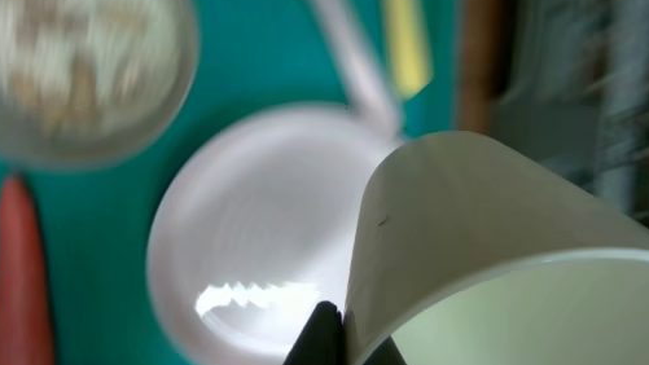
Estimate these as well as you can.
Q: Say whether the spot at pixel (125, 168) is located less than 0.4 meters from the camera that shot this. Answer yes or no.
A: yes
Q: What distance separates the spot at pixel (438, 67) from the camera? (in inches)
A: about 10.6 inches
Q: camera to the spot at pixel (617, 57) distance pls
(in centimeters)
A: about 19.7 centimeters
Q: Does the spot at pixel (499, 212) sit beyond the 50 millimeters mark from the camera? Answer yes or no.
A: yes
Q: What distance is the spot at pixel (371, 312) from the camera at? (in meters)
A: about 0.073 meters
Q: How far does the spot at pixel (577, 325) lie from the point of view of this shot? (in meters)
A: about 0.108 meters
